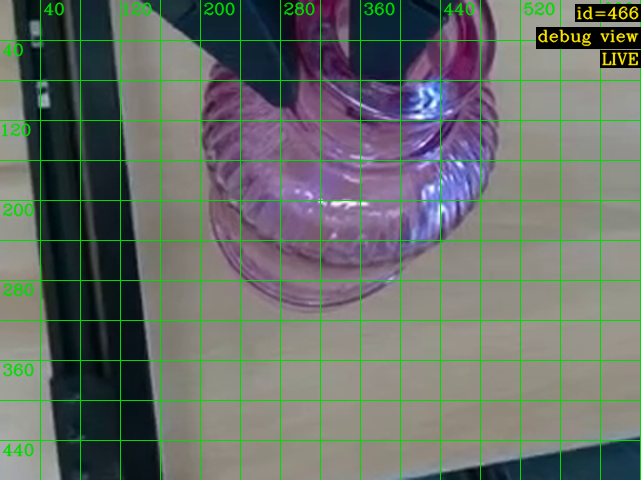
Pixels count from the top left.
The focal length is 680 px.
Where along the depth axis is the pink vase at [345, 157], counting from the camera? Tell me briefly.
Approximately 0.114 metres.
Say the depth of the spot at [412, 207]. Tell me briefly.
I'd estimate 0.124 metres.
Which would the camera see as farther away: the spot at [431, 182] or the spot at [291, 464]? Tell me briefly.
The spot at [291, 464] is more distant.
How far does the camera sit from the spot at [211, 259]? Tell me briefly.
It's about 0.246 metres away.
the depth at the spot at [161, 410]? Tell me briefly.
0.246 metres.
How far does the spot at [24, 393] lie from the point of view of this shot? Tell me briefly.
That's 0.390 metres.
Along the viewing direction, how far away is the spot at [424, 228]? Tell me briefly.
Roughly 0.128 metres.
